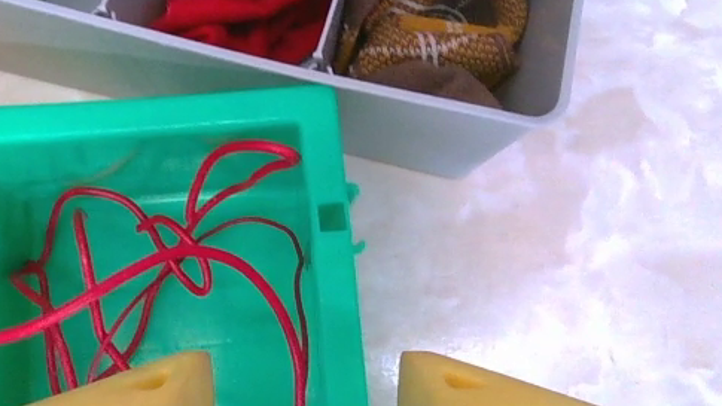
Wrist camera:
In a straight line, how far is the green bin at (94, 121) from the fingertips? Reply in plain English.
Distance from the fingertips to the green bin at (94, 121): 8.9 cm.
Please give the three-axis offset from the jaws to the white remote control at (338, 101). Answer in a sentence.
This photo doesn't show any white remote control.
